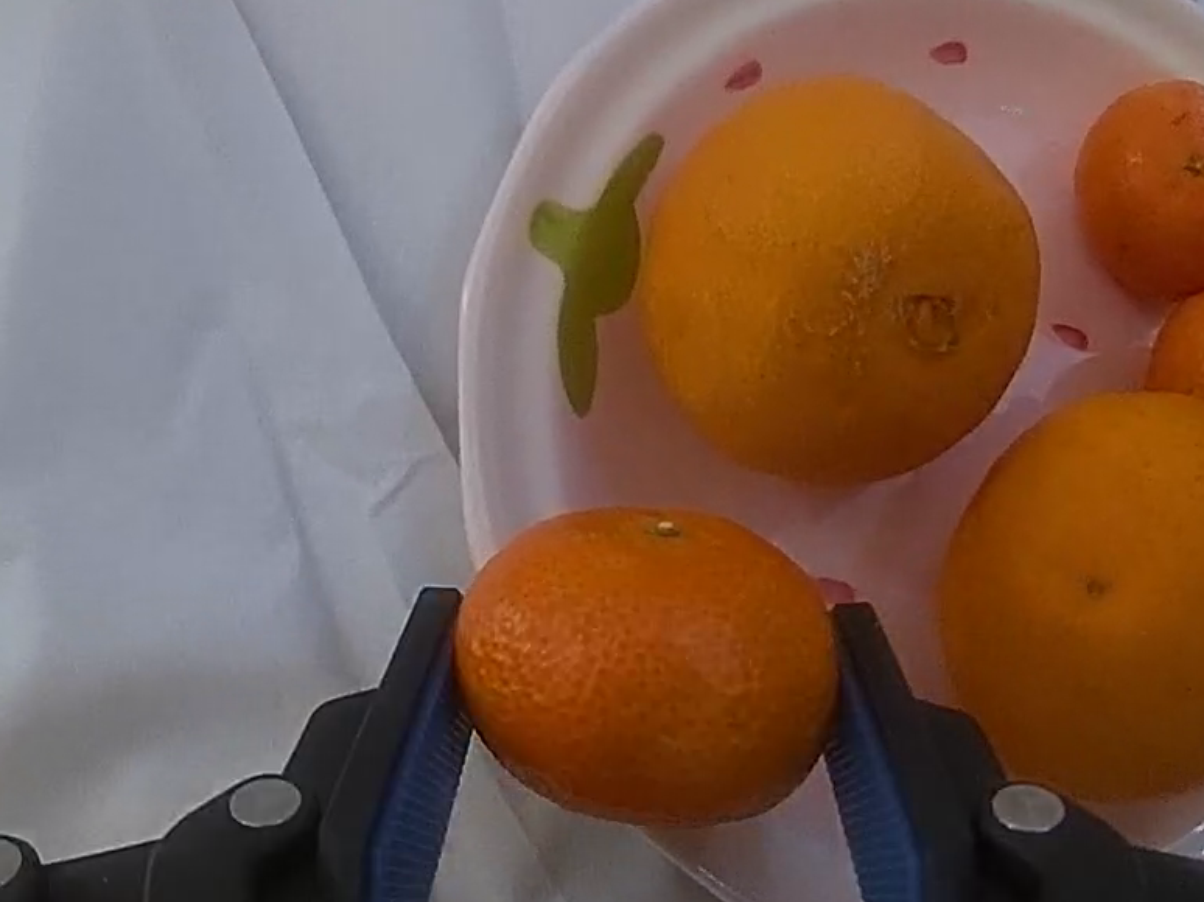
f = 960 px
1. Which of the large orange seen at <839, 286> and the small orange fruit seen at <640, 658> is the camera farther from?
The large orange.
